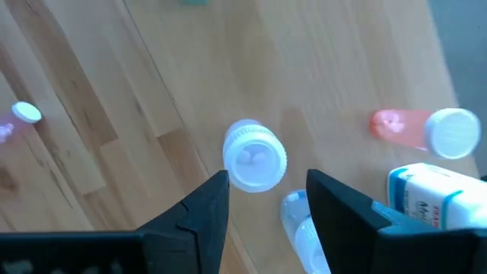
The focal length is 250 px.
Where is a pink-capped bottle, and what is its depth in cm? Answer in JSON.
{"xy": [442, 132], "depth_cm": 12.6}
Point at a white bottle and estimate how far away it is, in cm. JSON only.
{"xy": [437, 195], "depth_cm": 14.8}
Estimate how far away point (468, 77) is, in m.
1.078
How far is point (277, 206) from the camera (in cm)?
19.1
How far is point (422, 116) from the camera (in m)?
0.138
